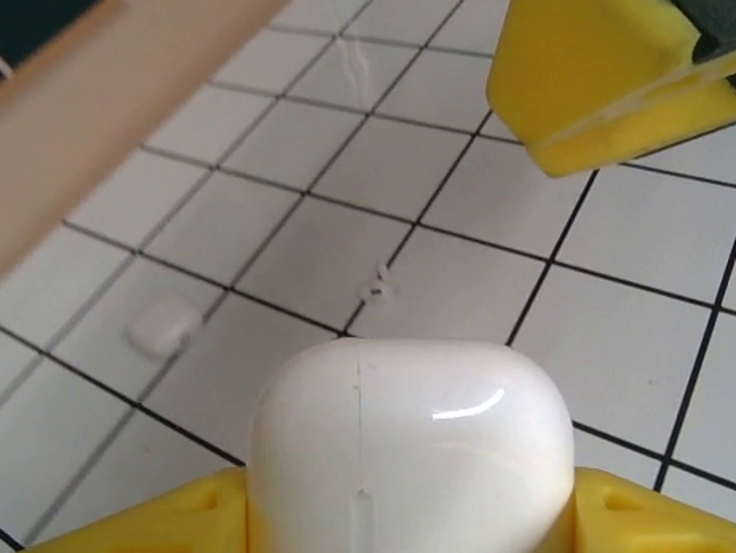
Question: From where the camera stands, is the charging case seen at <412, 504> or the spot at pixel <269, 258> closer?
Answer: The charging case seen at <412, 504>

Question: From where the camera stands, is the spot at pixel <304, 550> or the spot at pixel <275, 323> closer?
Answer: The spot at pixel <304, 550>

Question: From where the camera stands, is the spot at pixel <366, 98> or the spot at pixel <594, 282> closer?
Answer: The spot at pixel <594, 282>

